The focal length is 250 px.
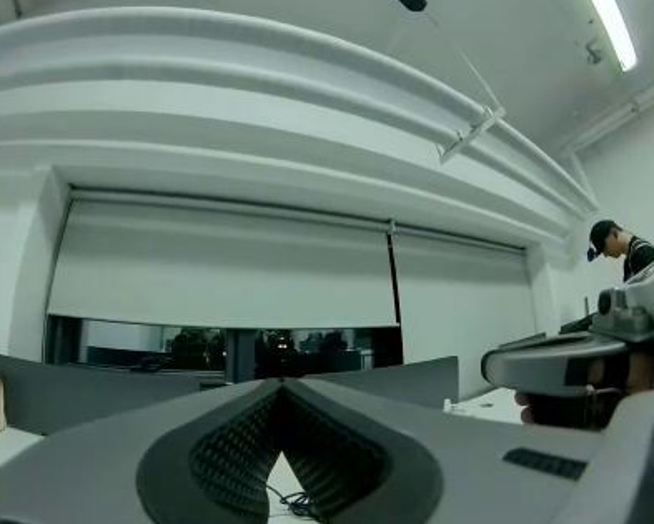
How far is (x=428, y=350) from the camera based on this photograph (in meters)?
1.414

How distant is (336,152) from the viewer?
116.4cm

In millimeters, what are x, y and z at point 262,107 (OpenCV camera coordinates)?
(-270, -704, 998)

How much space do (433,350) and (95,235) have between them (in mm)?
1877

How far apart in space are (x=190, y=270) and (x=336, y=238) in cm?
75.9

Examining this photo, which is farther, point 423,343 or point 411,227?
point 411,227

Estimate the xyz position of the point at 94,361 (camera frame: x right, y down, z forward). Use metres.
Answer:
(-1.037, 0.472, 0.796)

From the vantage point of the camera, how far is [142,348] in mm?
910

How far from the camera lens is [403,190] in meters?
1.388

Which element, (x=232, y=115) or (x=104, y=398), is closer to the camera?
(x=104, y=398)

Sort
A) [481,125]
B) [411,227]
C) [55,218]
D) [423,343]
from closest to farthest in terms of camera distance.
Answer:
[55,218] < [481,125] < [423,343] < [411,227]

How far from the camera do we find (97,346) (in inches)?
32.31

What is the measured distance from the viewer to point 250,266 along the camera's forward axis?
1110mm

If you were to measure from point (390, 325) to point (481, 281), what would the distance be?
3.093 feet

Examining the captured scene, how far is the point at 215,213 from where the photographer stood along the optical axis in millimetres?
1103

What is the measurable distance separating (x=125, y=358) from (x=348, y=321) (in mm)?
1084

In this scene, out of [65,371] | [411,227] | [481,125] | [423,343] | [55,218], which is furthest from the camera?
[411,227]

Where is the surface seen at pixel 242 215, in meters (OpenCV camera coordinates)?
(-0.408, -0.230, 1.158)

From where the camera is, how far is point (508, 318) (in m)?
1.849

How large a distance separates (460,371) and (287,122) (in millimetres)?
1728

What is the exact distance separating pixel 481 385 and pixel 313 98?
1954 millimetres

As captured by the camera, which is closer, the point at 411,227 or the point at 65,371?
the point at 65,371

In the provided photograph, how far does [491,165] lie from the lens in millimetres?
1341
